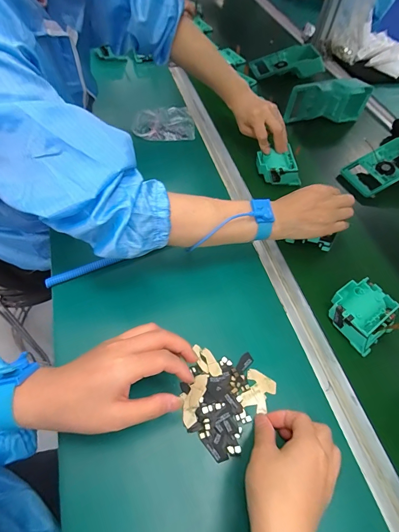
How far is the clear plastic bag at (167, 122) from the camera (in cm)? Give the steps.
Opposite edges: (132, 124), (194, 124)
Real size: about 12.5 cm
Apparent size = 194 - 132 = 62 px
Focal length: about 310 px
Depth = focal length * real size / apparent size = 310 * 12.5 / 62 = 62.5 cm
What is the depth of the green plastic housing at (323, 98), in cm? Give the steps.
Opposite edges: (287, 102), (368, 100)
Real size: about 17.9 cm
Apparent size = sqrt((368 - 287)^2 + (102 - 100)^2) = 81 px
Depth = focal length * real size / apparent size = 310 * 17.9 / 81 = 68.5 cm
